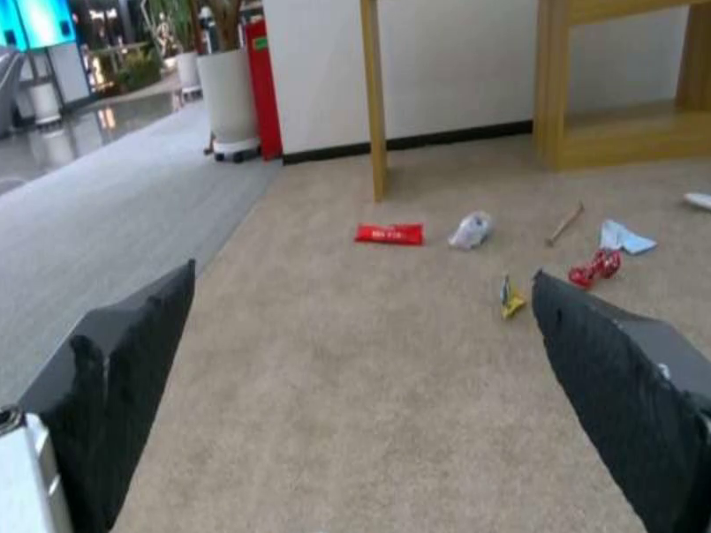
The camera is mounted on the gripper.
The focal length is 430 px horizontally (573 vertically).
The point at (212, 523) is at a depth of 0.66 m.
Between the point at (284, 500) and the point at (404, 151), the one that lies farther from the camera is the point at (404, 151).
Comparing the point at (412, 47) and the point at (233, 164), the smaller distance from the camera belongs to the point at (412, 47).
